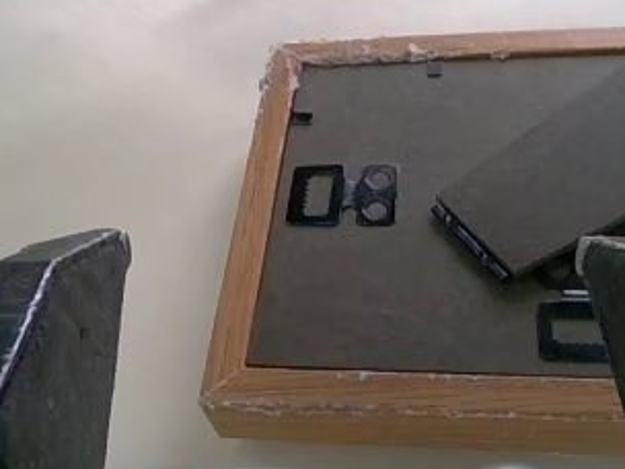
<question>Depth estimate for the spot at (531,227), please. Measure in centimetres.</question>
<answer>About 18.0 centimetres</answer>
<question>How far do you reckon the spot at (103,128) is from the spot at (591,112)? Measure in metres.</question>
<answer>About 0.149 metres</answer>
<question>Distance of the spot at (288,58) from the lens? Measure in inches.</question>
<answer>About 9.3 inches</answer>
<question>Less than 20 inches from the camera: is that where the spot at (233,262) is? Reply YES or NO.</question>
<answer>YES</answer>
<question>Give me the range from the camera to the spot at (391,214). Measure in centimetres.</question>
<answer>About 19.6 centimetres</answer>
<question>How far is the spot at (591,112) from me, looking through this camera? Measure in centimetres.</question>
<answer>About 19.8 centimetres</answer>
